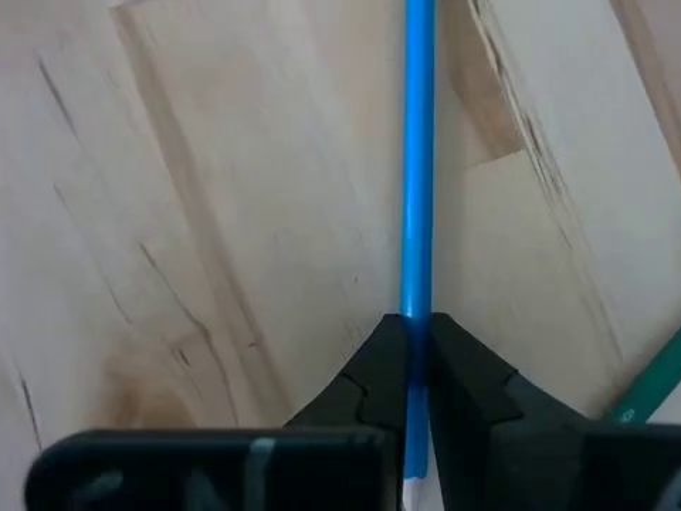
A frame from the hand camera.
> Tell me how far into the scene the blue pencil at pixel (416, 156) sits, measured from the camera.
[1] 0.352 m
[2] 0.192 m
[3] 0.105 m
[3] 0.105 m
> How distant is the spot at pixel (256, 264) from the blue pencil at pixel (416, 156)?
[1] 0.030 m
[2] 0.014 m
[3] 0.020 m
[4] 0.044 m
[4] 0.044 m
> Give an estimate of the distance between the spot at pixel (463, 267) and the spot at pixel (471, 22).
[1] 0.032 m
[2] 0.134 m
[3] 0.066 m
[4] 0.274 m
[3] 0.066 m
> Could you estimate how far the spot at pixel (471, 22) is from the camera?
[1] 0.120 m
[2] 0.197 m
[1] 0.120 m
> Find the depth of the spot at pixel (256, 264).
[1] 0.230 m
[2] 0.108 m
[2] 0.108 m
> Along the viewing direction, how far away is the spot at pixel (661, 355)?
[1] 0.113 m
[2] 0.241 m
[1] 0.113 m
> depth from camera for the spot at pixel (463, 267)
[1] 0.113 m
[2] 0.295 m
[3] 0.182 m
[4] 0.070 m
[1] 0.113 m
